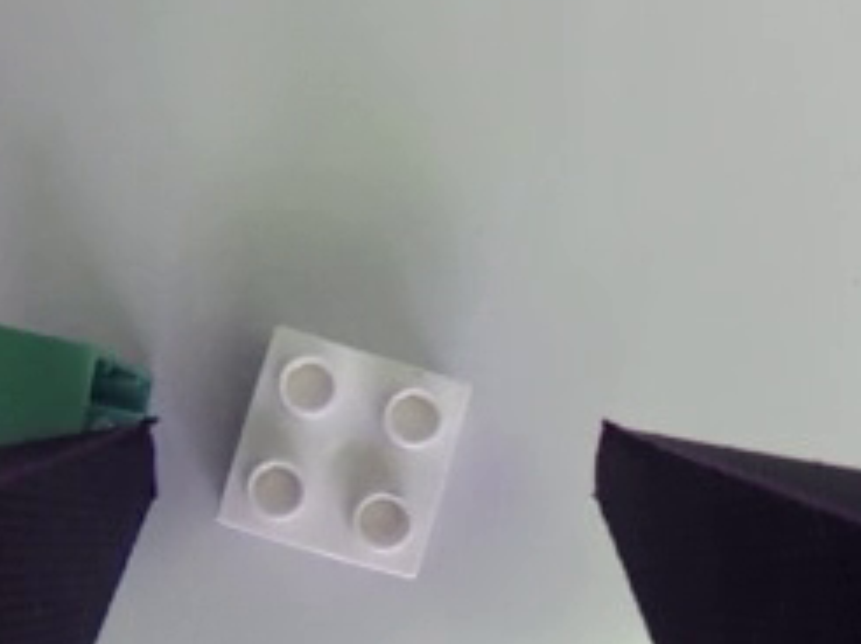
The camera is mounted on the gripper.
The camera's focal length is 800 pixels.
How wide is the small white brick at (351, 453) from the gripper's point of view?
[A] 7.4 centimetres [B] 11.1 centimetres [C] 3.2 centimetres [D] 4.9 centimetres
C
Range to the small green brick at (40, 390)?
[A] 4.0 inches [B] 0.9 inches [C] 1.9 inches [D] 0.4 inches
A
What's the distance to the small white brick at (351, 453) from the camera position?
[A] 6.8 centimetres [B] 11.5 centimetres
B
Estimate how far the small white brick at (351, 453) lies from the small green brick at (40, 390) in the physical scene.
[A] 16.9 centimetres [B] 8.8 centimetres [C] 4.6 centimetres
C
